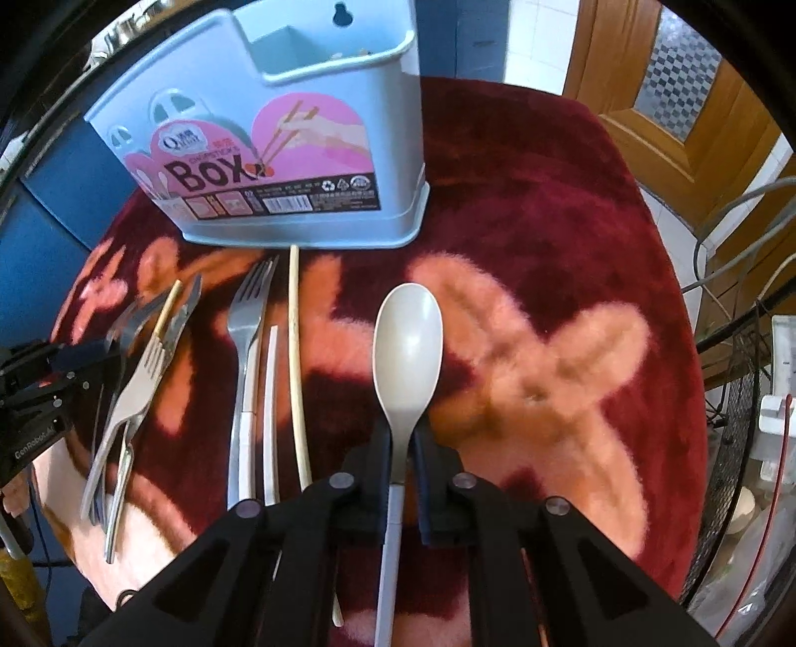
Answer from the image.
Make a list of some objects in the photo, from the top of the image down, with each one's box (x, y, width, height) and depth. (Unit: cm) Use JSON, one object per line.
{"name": "metal fork", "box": [227, 259, 49, 250], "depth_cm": 14.1}
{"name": "wooden chopstick", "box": [152, 279, 31, 59], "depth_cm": 14.5}
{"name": "white plastic stick", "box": [262, 325, 17, 181], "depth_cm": 11.4}

